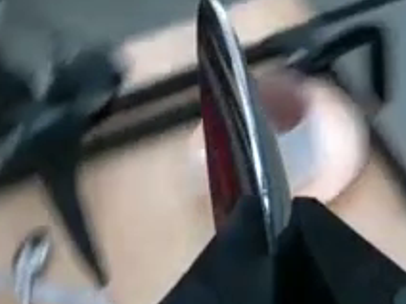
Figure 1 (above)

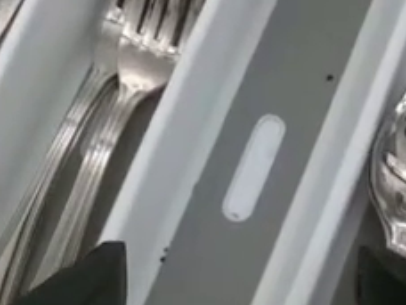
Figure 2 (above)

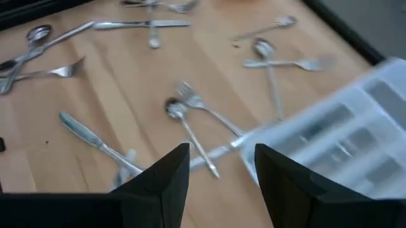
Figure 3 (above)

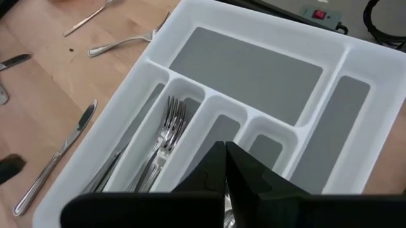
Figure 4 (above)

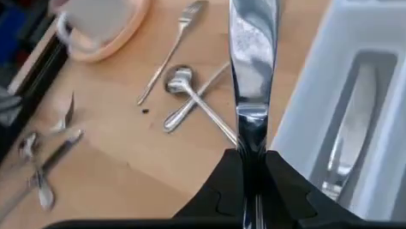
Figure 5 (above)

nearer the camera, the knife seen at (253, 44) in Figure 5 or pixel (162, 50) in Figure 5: The knife seen at (253, 44) in Figure 5.
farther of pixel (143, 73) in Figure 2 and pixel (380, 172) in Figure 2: Pixel (143, 73) in Figure 2.
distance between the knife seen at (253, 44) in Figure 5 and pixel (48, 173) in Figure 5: 41.3cm.
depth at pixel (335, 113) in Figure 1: 66.8cm.
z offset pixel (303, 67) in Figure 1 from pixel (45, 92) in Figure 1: 43.8cm.
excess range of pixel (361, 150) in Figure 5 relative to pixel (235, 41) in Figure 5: 9.8cm.
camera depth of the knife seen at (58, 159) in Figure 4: 33.4cm.
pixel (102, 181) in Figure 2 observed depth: 20.5cm.
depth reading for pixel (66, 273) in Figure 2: 8.6cm.
